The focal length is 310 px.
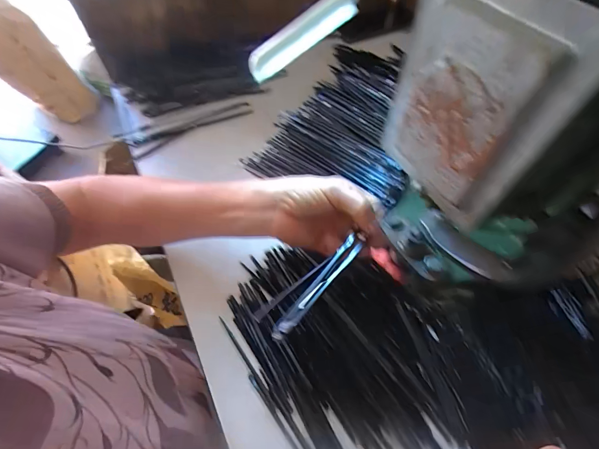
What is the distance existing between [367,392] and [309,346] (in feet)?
0.204

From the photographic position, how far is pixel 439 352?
0.292 metres

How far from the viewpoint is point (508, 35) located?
123 mm

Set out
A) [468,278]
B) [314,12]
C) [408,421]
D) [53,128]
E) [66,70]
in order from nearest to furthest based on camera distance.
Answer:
1. [314,12]
2. [408,421]
3. [468,278]
4. [66,70]
5. [53,128]

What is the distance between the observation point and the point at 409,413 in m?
0.266

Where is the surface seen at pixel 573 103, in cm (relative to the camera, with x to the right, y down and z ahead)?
(10.2, -4.5, 11.7)

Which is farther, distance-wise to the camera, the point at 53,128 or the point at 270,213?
the point at 53,128

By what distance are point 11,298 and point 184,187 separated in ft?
0.491

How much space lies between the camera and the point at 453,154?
17.0 centimetres

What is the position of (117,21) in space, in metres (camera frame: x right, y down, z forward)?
(-0.401, -0.448, 0.681)

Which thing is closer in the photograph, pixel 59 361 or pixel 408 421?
pixel 59 361

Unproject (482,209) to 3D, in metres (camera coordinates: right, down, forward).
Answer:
(0.101, -0.008, 0.174)

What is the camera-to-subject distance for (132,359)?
0.222 m

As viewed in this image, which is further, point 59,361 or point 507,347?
point 507,347

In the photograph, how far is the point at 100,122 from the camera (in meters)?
1.556

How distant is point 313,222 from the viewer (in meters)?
0.275

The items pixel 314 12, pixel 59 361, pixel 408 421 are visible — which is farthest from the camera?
pixel 408 421

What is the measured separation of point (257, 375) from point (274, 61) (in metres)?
0.263

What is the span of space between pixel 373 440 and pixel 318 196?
0.204m

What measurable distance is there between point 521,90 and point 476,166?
0.138 ft

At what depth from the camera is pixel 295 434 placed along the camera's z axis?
0.265 m

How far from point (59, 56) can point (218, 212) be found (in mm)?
1670

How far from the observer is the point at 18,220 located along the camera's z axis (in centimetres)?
23.3
